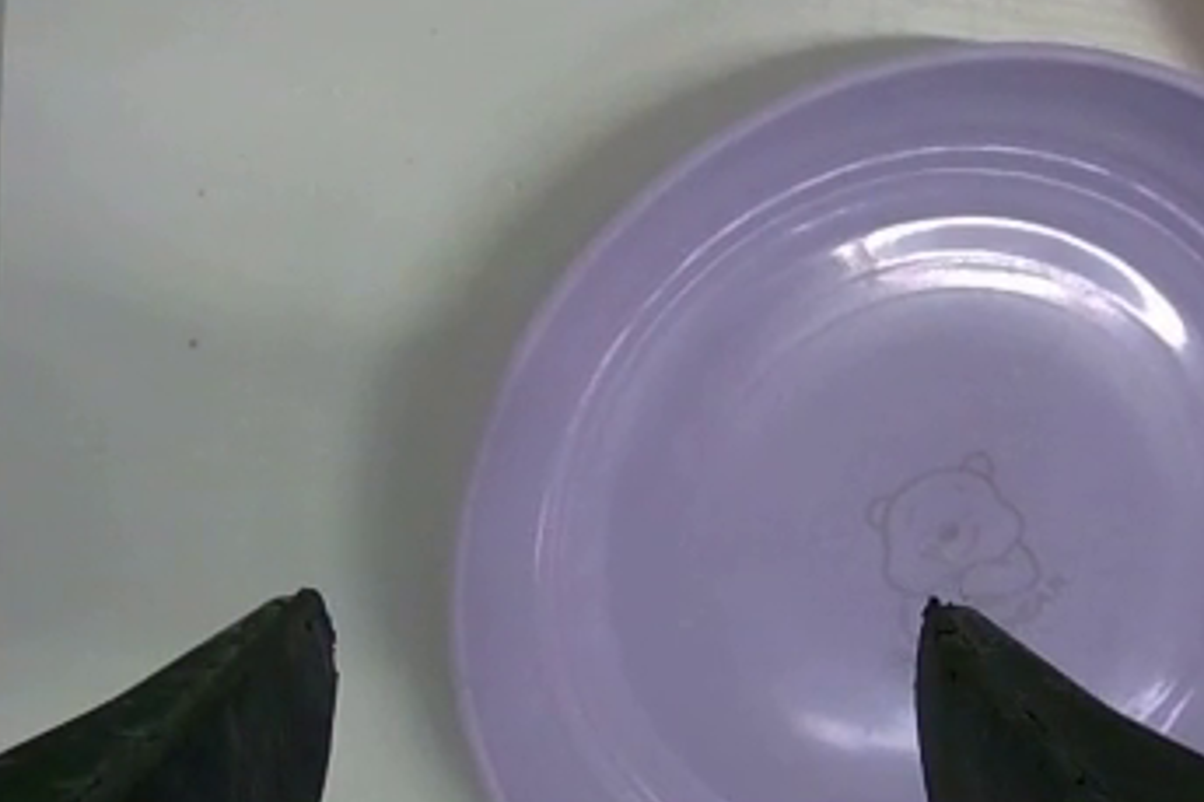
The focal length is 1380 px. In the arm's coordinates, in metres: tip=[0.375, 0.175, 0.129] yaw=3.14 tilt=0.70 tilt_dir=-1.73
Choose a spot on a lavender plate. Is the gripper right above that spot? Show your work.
Lavender plate: pixel (1023, 337)
Spot straight below the gripper: (578, 460)
Error right in the image ≈ 0.087 m
Error up in the image ≈ 0.020 m
Image right, in the arm's axes = (cos(yaw), sin(yaw)) = (cos(3.14), sin(3.14)) = (-1.000, 0.002)
Image up, in the arm's axes = (-sin(yaw), cos(yaw)) = (-0.002, -1.000)
Move = error right · image right + error up · image up = 0.087 · (-1.000, 0.002) + 0.020 · (-0.002, -1.000) = (-0.087, -0.020) m
Goal = tip + move = (0.375, 0.175) + (-0.087, -0.020) = (0.288, 0.155) m
Distance to move = √((-0.087)² + (-0.020)²) = 0.089 m
Lined up (within 0.02 m)? 0.089 ≥ 0.02, so no
